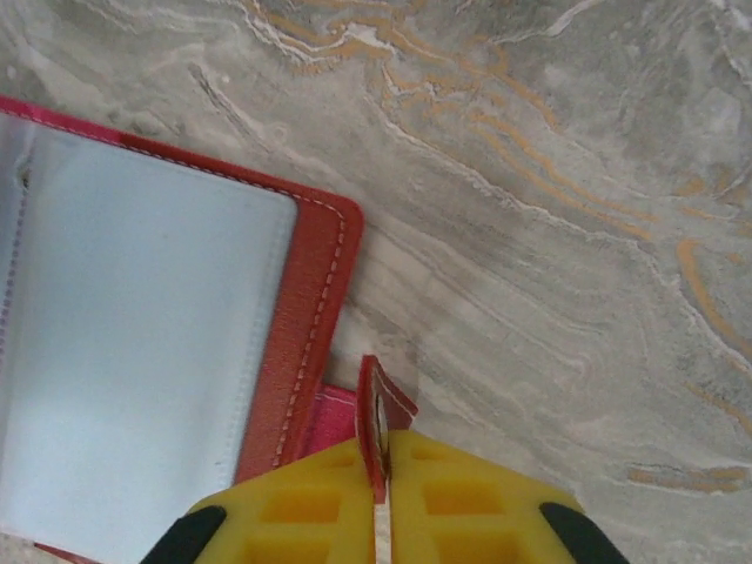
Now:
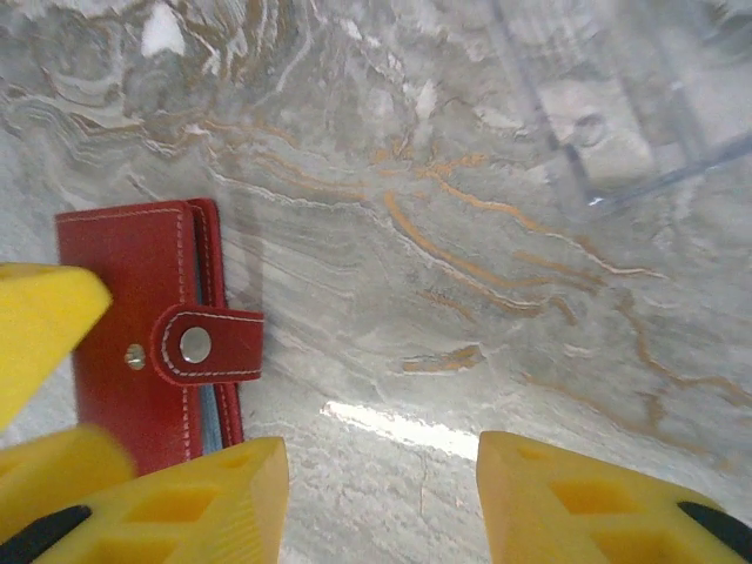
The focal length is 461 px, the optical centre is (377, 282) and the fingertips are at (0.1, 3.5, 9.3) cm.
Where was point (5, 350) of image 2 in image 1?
out of view
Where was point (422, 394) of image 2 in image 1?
[645, 513]
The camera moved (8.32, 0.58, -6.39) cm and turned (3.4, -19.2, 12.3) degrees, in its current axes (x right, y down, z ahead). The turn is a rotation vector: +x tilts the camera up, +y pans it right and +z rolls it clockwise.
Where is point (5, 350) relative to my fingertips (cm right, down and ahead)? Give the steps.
In image 1: out of view, so can't triangulate
Depth ≈ 14.6 cm
Right of the camera ≈ -12.0 cm
Down from the camera ≈ 2.2 cm
Offset = (right, down, depth) - fingertips = (-12.0, 2.2, 14.6) - (0.1, 3.5, 9.3) = (-12.1, -1.3, 5.3) cm
Is that point where the fingertips would close? no
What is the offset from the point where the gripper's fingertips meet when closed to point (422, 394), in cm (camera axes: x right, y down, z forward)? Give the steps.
In image 1: (645, 513)
Lens distortion: small
Without the rotation = (645, 513) rotated by (-3.4, 19.2, -12.3) degrees = (1005, 531)
Parallax in x = 1005 - 422 = 583 px
Pixels from centre = 1005 - 377 = 628 px
Depth = (focal length · move right - pixels from centre · move ahead) / parallax = (461 · 8.32 - 628 · (-6.39)) / 583 = (3835.52 - (-4012.92)) / 583 = 7848.44 / 583 = 13.5 cm
Right of the camera = (x - centre x) · depth / focal length = (422 - 377) · 13.5 / 461 = 1.3 cm
Down from the camera = (y - centre y) · depth / focal length = (394 - 282) · 13.5 / 461 = 3.3 cm
Offset = (right, down, depth) - fingertips = (1.3, 3.3, 13.5) - (0.1, 3.5, 9.3) = (1.2, -0.2, 4.2) cm
Is that point where the fingertips would close? no
